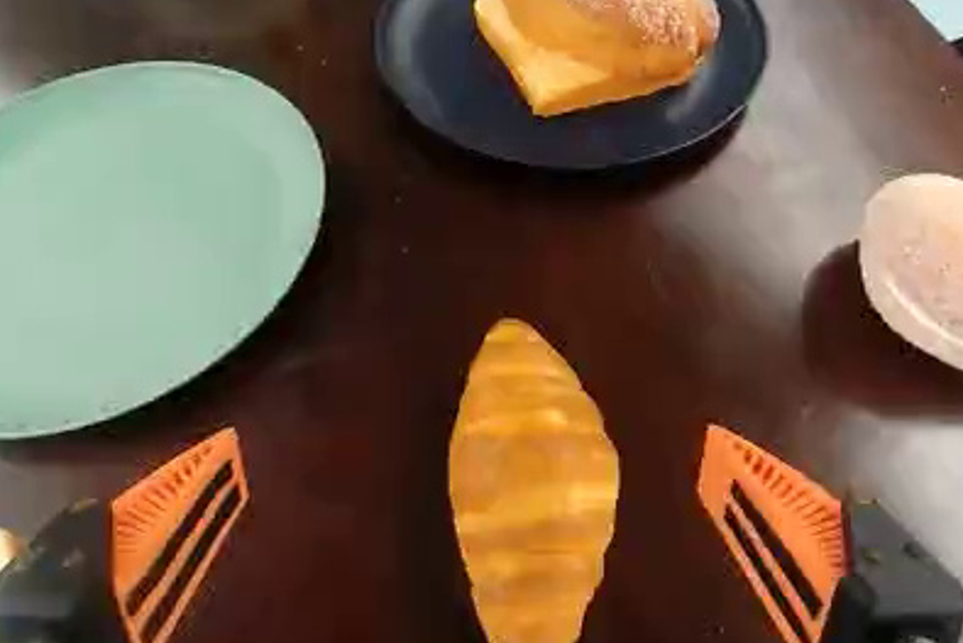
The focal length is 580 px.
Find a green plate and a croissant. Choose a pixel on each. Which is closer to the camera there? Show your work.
Green plate: at (86, 248), depth ≈ 31.5 cm
Croissant: at (536, 497), depth ≈ 20.8 cm
Comparison: 20.8 < 31.5
Answer: croissant
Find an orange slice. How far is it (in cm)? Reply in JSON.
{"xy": [553, 81], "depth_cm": 34.7}
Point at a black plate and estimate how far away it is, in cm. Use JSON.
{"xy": [421, 55], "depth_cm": 38.3}
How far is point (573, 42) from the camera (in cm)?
34.1
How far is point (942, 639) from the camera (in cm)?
10.4
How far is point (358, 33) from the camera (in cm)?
40.7
